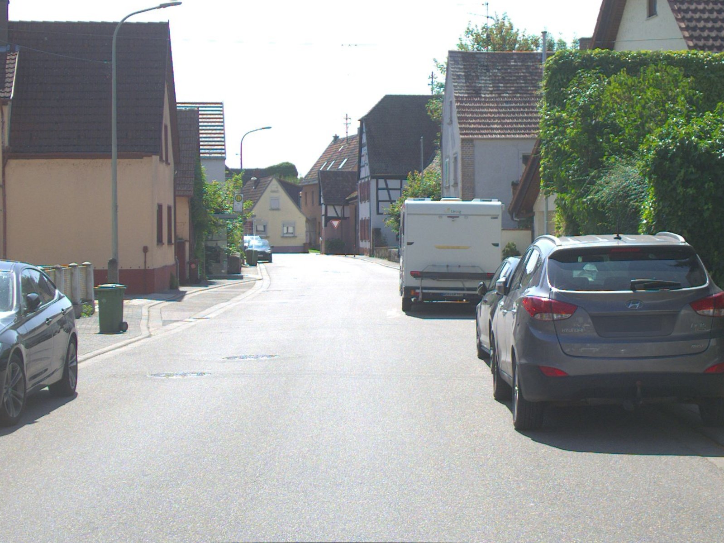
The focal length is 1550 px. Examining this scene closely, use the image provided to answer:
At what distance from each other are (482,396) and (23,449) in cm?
564

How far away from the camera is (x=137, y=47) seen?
51.8 m

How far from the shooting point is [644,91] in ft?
89.9

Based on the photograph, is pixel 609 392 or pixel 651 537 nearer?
pixel 651 537

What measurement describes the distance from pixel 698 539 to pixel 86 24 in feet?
151

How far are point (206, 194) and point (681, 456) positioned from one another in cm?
4987

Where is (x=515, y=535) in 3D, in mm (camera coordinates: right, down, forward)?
(827, 1415, 8372)

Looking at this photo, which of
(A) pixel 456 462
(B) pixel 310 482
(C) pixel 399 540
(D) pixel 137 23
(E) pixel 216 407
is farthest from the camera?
(D) pixel 137 23

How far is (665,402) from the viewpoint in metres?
12.5

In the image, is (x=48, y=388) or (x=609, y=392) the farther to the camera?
(x=48, y=388)

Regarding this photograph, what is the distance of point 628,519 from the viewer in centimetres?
893

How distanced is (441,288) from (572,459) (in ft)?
80.2

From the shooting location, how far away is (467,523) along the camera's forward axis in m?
8.80

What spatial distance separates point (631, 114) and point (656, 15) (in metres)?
15.3

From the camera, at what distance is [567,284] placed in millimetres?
12548

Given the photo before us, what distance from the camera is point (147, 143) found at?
4911 cm

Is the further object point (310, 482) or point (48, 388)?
point (48, 388)

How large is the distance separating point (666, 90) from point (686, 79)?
112 centimetres

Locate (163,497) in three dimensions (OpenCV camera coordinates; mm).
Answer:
(-1260, 1423, 9815)

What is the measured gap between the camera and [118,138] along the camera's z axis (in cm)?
4917

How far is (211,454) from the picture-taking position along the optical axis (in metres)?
11.8

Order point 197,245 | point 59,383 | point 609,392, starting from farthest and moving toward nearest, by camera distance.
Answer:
point 197,245, point 59,383, point 609,392

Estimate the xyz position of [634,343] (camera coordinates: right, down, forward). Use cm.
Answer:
(215, 56, 1230)
